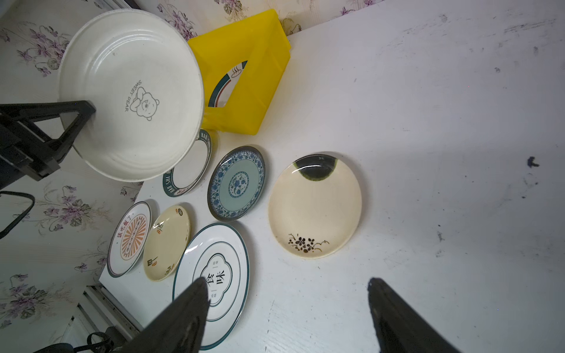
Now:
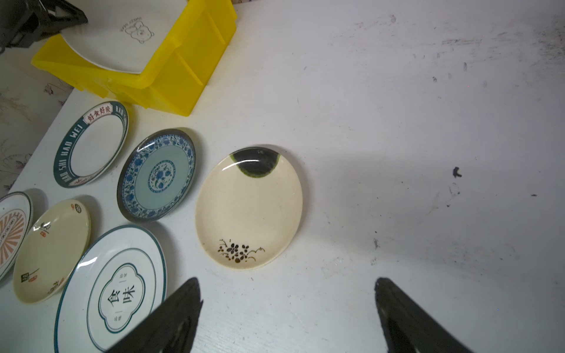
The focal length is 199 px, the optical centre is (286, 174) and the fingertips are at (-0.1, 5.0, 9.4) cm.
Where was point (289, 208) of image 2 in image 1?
[349, 206]
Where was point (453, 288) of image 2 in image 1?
[535, 281]
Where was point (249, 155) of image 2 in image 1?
[311, 161]
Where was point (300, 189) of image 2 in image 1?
[358, 188]
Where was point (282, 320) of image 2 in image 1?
[349, 305]
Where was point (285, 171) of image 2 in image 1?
[343, 174]
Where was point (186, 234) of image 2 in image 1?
[261, 230]
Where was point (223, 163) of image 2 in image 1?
[288, 170]
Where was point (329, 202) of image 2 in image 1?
[387, 199]
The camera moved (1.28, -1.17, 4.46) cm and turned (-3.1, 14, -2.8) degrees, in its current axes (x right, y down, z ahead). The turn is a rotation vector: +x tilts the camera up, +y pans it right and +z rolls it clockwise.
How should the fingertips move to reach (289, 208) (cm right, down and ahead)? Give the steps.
Same point in image 1: (349, 206)
Lens distortion: small, but non-square pixels can throw off triangulation
Depth by eye ~ 25.5 cm
Right of the camera ~ 0.4 cm
Down from the camera ~ 4.0 cm
From the fingertips = (right, down, depth) - fingertips = (0.4, 4.0, 25.5) - (-0.1, 5.0, 9.4) = (0.5, -1.0, 16.1) cm
Between the fingers? no
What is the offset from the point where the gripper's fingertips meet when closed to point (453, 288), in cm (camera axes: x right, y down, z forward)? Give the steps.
Same point in image 1: (535, 281)
Lens distortion: small
With the camera's turn undone = (535, 281) rotated by (3.1, -14, 2.8) degrees = (430, 255)
Disparity in y = 255 - 288 = -33 px
Pixels from centre = 255 - 174 = 81 px
Depth = (focal length * move down - pixels from centre * move ahead) / disparity = (199 * (-1.17) - 81 * 4.46) / (-33) = (-232.83 - 361.26) / (-33) = -594.09 / (-33) = 18.0 cm
Right of the camera ~ 15.2 cm
Down from the camera ~ 9.7 cm
From the fingertips = (right, down, depth) - fingertips = (15.2, 9.7, 18.0) - (-0.1, 5.0, 9.4) = (15.3, 4.7, 8.6) cm
Between the fingers? no
